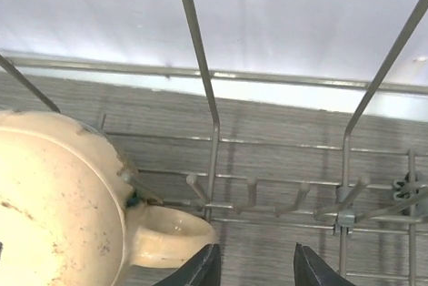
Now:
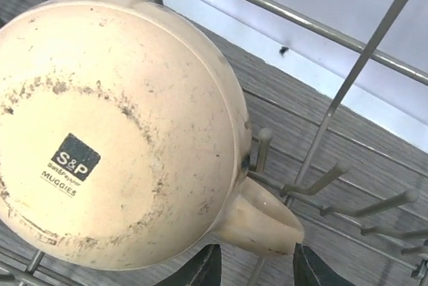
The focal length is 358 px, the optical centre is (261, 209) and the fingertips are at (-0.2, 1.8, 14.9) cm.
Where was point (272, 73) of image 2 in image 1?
[161, 96]
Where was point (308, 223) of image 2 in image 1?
[229, 224]
